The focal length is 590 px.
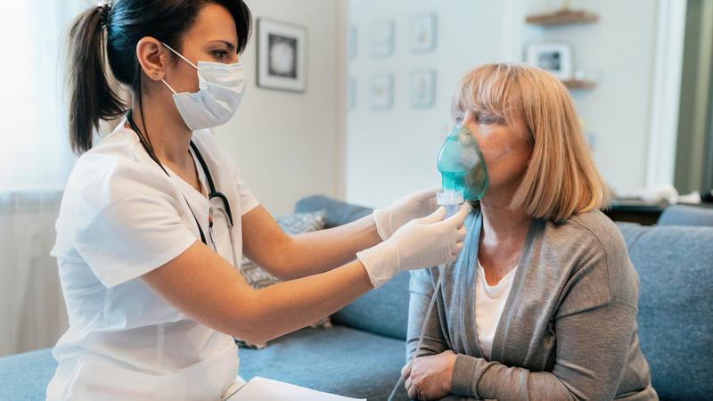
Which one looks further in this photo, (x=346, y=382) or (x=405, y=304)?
(x=405, y=304)

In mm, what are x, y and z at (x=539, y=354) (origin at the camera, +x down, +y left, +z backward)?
(336, -401, -1298)

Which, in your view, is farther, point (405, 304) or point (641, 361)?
point (405, 304)

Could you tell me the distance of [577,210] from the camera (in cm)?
134

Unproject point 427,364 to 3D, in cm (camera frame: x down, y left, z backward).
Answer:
(38, -17, -138)

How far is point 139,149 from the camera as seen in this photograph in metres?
1.18

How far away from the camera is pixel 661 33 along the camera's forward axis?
438 centimetres

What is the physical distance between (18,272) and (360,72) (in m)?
4.06

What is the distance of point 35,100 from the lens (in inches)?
95.2

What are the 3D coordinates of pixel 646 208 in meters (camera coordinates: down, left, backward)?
(0.04, -1.66, -3.39)

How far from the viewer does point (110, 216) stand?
3.36 feet

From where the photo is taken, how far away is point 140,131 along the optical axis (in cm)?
125

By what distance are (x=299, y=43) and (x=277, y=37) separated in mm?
183

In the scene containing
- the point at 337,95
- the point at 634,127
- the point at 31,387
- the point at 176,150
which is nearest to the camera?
the point at 176,150

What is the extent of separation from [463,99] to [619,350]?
644 mm

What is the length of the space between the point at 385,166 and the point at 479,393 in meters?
4.59

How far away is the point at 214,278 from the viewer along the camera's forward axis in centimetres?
106

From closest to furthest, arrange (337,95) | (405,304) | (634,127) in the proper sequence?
(405,304), (337,95), (634,127)

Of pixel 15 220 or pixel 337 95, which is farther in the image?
pixel 337 95

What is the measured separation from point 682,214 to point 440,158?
4.78 ft

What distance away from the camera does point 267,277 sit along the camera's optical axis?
2.28m

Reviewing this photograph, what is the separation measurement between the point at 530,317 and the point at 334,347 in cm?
107

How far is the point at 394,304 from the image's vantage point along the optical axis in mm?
2293
